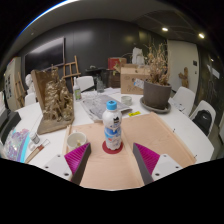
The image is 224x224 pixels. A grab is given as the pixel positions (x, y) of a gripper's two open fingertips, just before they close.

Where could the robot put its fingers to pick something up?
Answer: [[99, 111], [122, 113]]

